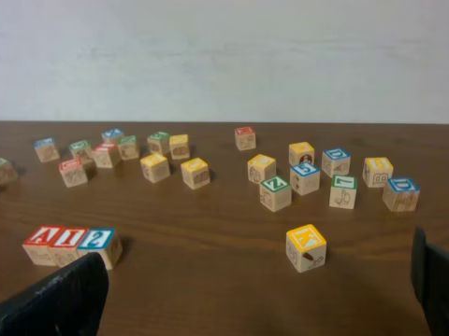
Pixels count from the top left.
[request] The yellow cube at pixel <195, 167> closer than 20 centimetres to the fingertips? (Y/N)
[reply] N
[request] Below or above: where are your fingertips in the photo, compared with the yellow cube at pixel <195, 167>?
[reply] below
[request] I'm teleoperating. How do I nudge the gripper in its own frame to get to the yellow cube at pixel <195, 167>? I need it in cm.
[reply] 8.4 to the left, 10.6 down, 31.4 forward
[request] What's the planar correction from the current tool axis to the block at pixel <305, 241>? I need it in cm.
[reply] 5.0 to the right, 11.8 down
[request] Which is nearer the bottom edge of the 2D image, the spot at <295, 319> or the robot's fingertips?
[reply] the spot at <295, 319>
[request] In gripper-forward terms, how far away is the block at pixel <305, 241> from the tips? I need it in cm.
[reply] 16.7
